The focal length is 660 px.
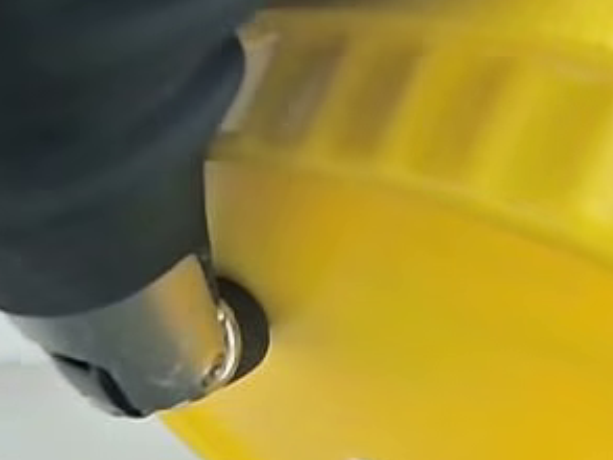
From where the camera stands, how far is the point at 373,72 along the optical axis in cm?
7.2

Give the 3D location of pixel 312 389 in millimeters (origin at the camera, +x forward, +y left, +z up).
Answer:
(147, -2, -35)

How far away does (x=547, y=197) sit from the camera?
0.059 meters

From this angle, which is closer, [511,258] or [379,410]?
[511,258]

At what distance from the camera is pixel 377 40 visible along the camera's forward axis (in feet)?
0.235

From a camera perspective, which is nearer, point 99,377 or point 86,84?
point 86,84

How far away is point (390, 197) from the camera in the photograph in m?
0.071

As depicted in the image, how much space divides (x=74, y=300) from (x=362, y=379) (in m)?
0.065

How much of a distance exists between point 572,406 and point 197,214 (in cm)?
7.5

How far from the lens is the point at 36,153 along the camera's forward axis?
0.066 meters

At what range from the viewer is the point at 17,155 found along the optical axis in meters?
0.066

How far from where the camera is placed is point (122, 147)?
6.8 cm

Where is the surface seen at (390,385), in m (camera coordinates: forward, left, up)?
(0.129, -0.017, -0.031)

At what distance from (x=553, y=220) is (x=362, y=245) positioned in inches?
1.63

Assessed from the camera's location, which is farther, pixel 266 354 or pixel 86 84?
pixel 266 354

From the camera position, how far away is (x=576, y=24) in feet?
0.198

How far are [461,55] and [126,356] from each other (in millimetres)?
62

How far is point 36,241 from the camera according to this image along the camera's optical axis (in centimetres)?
7.6

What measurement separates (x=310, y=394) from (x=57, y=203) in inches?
3.56

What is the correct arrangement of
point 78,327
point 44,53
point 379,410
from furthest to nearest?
point 379,410 > point 78,327 > point 44,53

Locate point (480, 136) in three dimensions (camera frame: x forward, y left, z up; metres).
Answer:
(0.064, -0.018, 0.009)

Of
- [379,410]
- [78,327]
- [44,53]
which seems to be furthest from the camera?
[379,410]

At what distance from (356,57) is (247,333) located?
0.069m
